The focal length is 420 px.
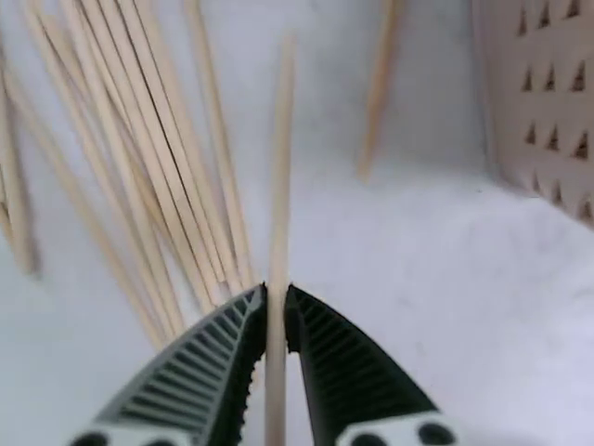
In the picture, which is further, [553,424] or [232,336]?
[553,424]

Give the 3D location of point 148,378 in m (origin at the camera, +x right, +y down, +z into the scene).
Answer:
(-0.032, 0.032, 0.089)

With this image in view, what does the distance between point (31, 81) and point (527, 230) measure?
0.23 meters

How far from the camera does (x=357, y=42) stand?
163 mm

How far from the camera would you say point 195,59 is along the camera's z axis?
0.568ft

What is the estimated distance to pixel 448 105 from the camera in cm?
16.1

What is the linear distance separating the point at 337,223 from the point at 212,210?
2.29 inches

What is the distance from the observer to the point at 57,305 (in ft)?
0.74

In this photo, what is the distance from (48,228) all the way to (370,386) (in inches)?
7.45

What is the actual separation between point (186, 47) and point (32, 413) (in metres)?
0.23

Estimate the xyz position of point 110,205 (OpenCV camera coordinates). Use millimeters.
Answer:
(-91, -9, 203)

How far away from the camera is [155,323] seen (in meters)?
0.22

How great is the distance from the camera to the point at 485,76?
154 millimetres

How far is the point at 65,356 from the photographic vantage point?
0.23 meters

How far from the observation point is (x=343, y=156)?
0.580 feet

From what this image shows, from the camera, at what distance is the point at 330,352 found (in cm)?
10.1

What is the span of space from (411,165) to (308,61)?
5.9 cm

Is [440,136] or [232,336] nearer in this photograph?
[232,336]

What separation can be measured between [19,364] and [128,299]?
0.281 feet

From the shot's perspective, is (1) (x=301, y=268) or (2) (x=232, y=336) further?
(1) (x=301, y=268)

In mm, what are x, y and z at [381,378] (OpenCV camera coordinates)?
(18, 33, 90)
